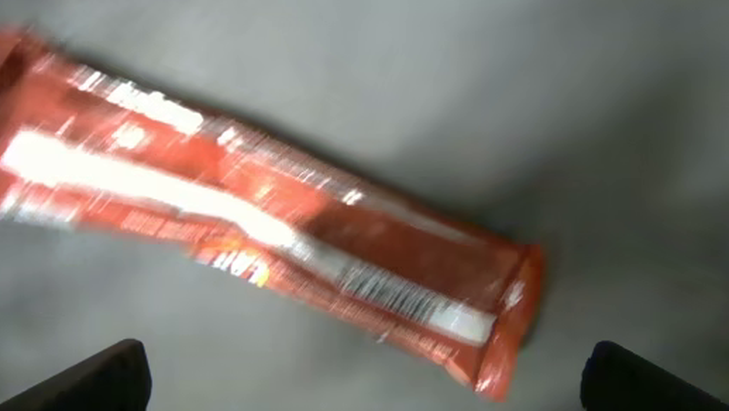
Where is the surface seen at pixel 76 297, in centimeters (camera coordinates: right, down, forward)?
(-9.8, 3.1, 15.5)

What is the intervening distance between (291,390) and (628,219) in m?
0.133

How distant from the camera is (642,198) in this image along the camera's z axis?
0.152m

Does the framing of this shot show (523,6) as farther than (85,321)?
No

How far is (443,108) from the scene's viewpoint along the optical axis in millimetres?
141

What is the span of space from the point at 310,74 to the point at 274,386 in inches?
4.38

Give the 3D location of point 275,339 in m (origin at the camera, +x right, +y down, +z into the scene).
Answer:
(-0.032, 0.048, 0.162)

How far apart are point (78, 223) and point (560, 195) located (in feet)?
0.518

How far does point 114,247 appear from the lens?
150mm

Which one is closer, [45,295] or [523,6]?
[523,6]

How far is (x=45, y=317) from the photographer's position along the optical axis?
157 mm

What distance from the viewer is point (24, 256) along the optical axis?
15.0 centimetres

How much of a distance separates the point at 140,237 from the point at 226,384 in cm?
6.2

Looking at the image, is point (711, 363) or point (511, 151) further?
point (711, 363)

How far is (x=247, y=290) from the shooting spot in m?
0.156

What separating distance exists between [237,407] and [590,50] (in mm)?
171

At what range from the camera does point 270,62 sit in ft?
0.442

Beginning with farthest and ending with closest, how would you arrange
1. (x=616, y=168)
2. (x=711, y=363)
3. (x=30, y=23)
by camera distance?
(x=711, y=363), (x=616, y=168), (x=30, y=23)

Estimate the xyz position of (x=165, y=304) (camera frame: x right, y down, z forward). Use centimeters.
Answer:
(-6.8, 3.4, 15.7)

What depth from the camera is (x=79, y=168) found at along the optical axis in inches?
5.39

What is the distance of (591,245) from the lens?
0.514 ft

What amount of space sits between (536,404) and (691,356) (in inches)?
2.40

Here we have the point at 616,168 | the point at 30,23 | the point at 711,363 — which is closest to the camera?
the point at 30,23
